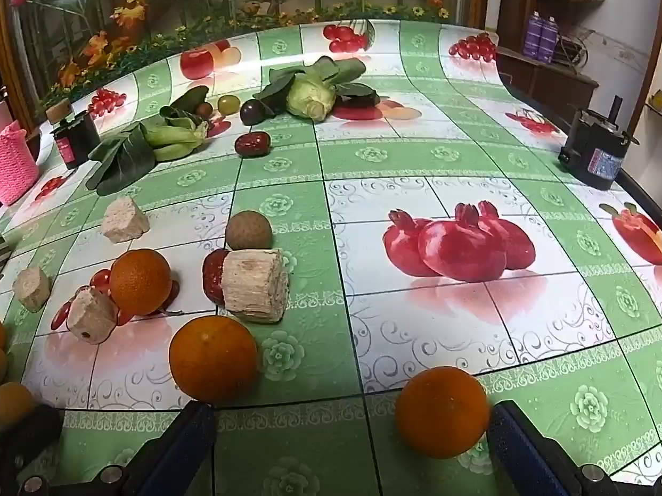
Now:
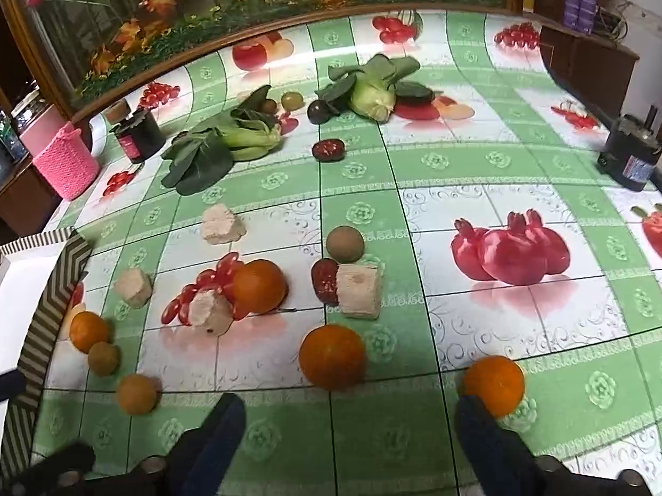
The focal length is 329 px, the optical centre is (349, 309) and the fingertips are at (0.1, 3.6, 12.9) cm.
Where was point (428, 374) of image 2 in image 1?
[347, 398]
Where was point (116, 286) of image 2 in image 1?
[15, 286]
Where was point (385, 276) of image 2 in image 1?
[296, 272]
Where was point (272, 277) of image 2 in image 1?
[155, 271]
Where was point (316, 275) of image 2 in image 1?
[207, 269]
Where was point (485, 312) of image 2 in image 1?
[427, 315]
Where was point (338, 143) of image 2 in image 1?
[263, 136]
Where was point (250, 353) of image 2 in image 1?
[128, 365]
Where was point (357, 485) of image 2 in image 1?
out of view
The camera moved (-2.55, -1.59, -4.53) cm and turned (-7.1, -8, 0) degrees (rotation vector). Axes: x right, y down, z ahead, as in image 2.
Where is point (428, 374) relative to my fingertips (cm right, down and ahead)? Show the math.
Match in image 1: (347, 398)
Lens distortion: too large to triangulate
Estimated depth ≈ 16.5 cm
Right of the camera ≈ 4.1 cm
Down from the camera ≈ 3.4 cm
From the fingertips = (right, down, depth) − fingertips = (4.1, 3.4, 16.5) − (0.1, 3.6, 12.9) = (4.0, -0.2, 3.6) cm
Between the fingers? no
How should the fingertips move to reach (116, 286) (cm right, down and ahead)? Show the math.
Match in image 1: (15, 286)
Lens distortion: too large to triangulate
Estimated depth ≈ 20.3 cm
Right of the camera ≈ -17.7 cm
Down from the camera ≈ -1.8 cm
From the fingertips = (right, down, depth) − fingertips = (-17.7, -1.8, 20.3) − (0.1, 3.6, 12.9) = (-17.8, -5.4, 7.4) cm
Between the fingers? no
